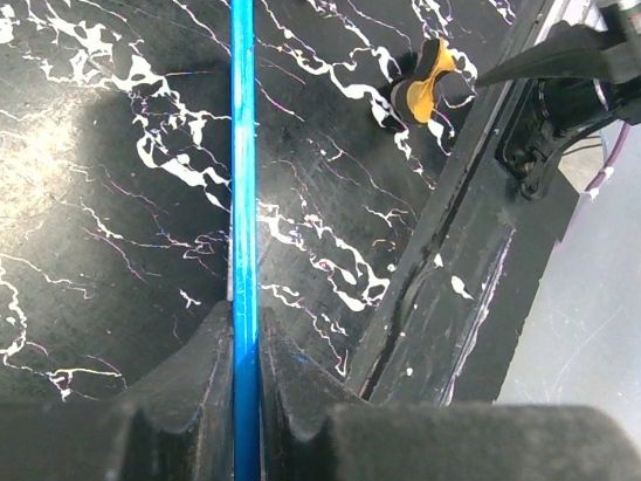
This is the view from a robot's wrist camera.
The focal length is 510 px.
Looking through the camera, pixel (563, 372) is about 51.6 cm away.
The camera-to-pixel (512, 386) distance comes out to 47.4 cm.
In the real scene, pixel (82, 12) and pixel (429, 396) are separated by 37.8 cm, point to point.
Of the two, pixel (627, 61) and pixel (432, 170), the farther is pixel (432, 170).
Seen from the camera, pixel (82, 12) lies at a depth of 30.3 cm.
